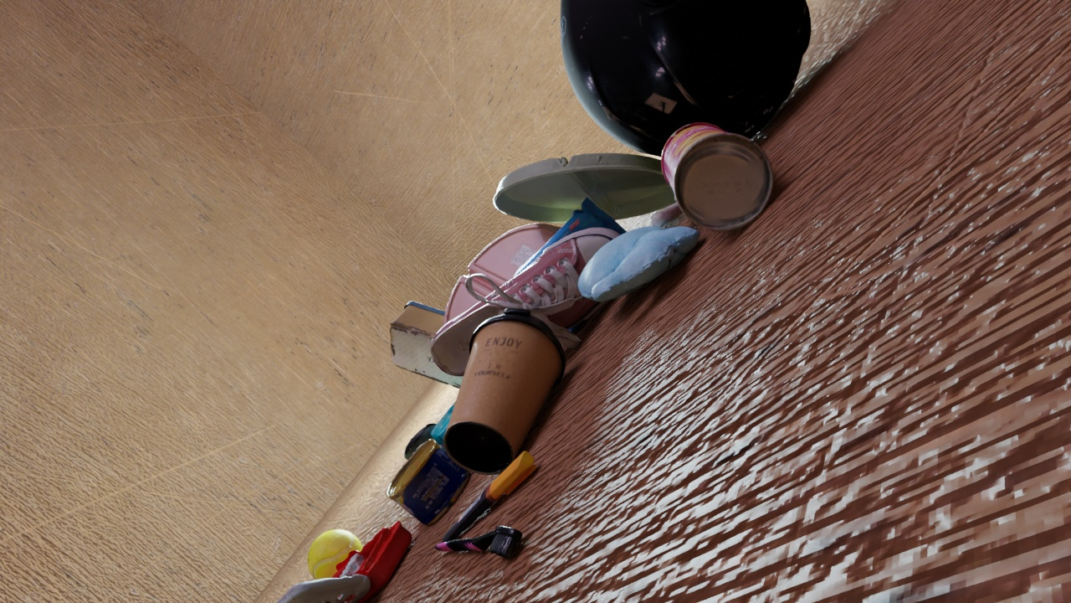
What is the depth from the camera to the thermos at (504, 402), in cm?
67.6
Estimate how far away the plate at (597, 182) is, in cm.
91.4
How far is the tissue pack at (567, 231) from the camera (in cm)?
87.3
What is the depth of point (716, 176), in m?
0.60
